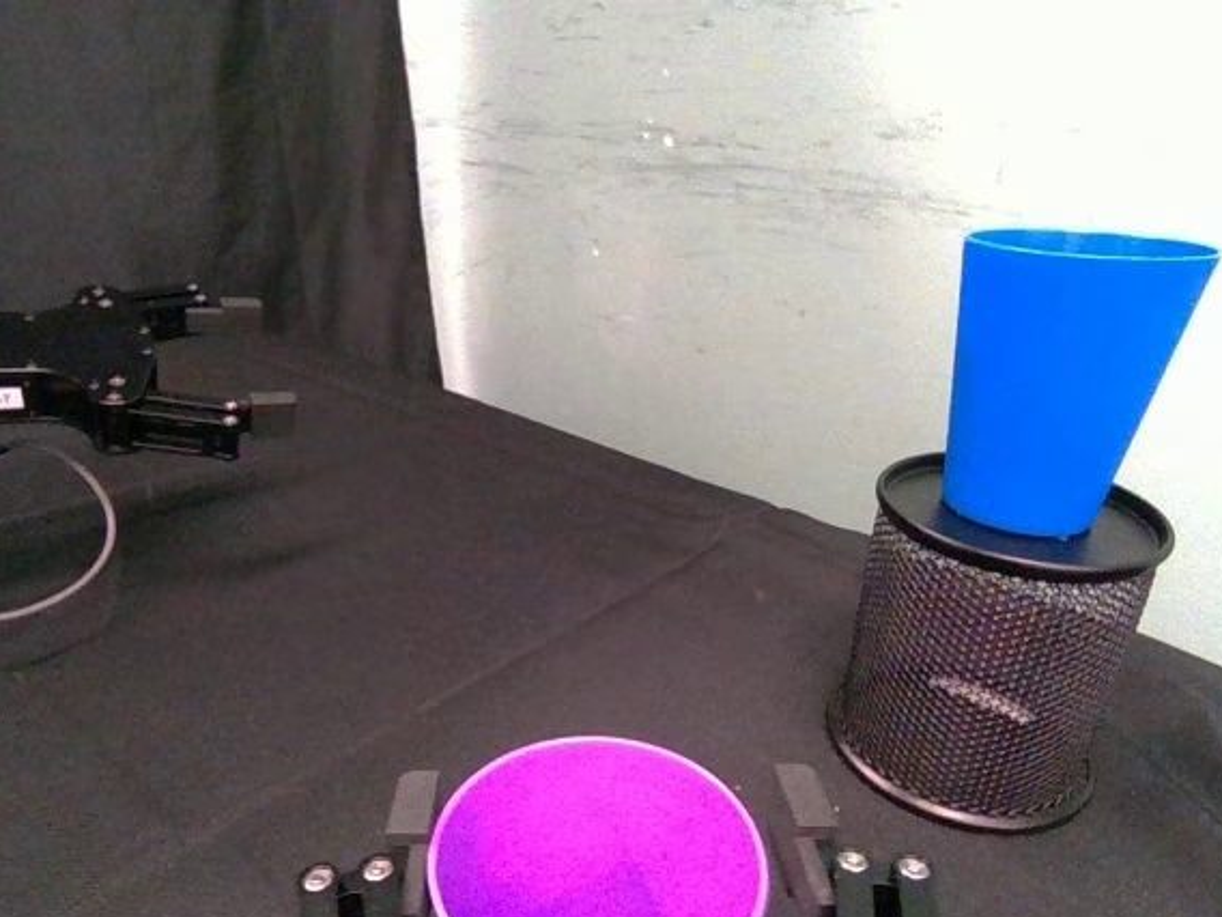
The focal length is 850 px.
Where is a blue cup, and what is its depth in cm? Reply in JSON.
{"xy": [1061, 377], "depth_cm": 22.5}
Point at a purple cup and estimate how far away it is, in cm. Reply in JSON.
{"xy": [594, 859], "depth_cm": 16.9}
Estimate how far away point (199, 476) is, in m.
0.52
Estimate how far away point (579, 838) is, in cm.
16.8
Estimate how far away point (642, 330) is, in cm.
90.5
